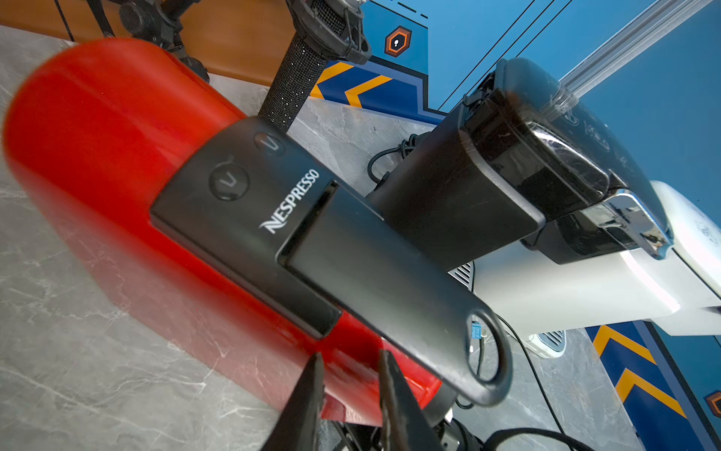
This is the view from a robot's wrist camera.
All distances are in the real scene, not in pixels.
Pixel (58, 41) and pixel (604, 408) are 36.1 inches apart.
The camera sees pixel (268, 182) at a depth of 3.5 inches.
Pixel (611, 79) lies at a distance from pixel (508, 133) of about 23.6 inches.
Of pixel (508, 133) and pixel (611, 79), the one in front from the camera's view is pixel (508, 133).
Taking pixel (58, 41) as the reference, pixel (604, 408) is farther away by 6.3 inches.
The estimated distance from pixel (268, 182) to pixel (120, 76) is 2.4 inches.
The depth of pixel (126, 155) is 3.3 inches.
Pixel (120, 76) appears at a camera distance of 3.4 inches.
